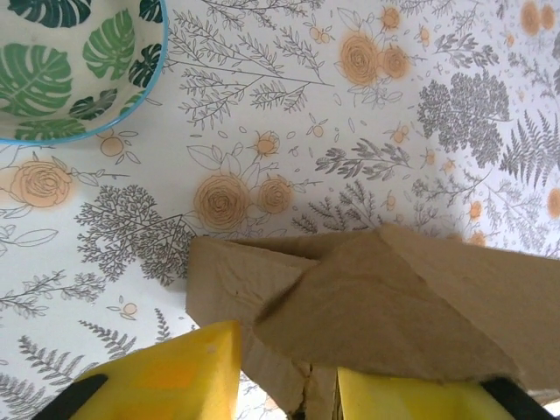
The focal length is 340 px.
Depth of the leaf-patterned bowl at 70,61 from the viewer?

7.3 inches

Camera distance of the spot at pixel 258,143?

9.9 inches

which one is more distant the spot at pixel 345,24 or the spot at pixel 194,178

The spot at pixel 345,24

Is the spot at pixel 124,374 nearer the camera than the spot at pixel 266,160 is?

Yes

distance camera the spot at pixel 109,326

8.3 inches

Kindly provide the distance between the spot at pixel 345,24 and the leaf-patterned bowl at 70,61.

8.3 inches

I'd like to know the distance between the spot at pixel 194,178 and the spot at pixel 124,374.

7.0 inches

